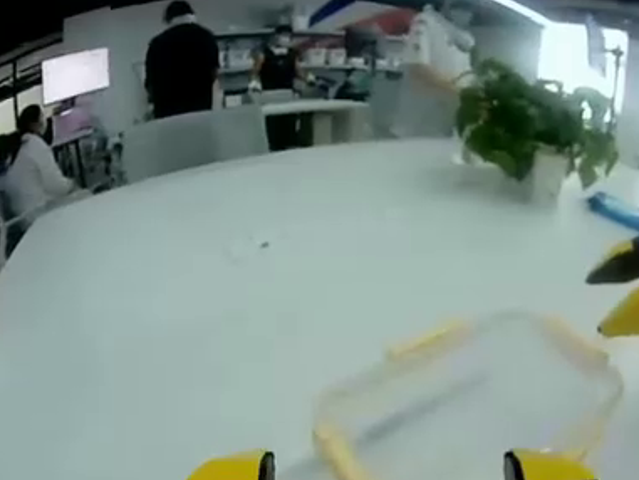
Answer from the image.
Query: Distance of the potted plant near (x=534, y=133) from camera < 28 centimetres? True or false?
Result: False
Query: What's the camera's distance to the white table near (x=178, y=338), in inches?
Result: ~13.2 inches
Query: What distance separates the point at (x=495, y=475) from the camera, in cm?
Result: ~17.2 centimetres
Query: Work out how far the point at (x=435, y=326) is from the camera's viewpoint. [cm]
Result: ~32.4 centimetres
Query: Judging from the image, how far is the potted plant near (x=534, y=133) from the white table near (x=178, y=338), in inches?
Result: ~26.2 inches
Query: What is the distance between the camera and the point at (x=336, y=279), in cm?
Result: ~41.4 centimetres
